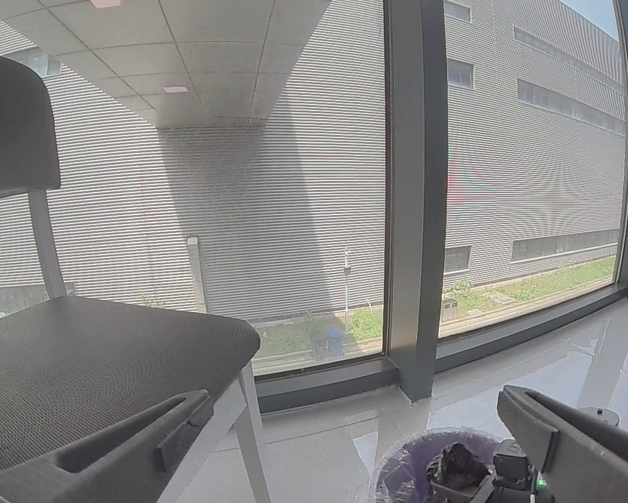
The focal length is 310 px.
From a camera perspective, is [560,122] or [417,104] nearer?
[417,104]

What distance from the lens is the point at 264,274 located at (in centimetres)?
76.6

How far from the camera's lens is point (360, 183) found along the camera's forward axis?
77.3 centimetres

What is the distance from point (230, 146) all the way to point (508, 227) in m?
0.91

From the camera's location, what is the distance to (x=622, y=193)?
3.594 feet

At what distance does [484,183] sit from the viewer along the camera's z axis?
0.86 m

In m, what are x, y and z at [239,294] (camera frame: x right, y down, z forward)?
(-0.185, 0.106, 0.762)

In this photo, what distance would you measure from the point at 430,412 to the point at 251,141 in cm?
81.2

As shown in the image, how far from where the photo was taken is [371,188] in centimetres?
78.2

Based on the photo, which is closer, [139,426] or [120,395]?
[139,426]

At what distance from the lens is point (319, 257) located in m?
0.79

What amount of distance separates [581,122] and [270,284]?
1.35 metres

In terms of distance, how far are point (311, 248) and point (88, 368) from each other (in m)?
0.60

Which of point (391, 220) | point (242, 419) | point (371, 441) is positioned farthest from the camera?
point (391, 220)

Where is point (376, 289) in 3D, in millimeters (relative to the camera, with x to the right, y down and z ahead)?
(175, 107, 850)

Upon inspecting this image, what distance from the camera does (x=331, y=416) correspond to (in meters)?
0.75

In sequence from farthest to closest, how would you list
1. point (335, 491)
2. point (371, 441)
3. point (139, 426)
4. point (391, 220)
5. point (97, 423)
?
1. point (391, 220)
2. point (371, 441)
3. point (335, 491)
4. point (97, 423)
5. point (139, 426)

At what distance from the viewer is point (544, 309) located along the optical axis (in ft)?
3.49

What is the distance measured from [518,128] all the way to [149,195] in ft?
3.64

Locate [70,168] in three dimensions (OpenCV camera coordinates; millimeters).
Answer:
(-562, -183, 599)

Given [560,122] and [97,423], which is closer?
[97,423]

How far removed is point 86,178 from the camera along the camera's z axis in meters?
0.61

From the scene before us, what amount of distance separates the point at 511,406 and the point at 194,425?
0.10 metres
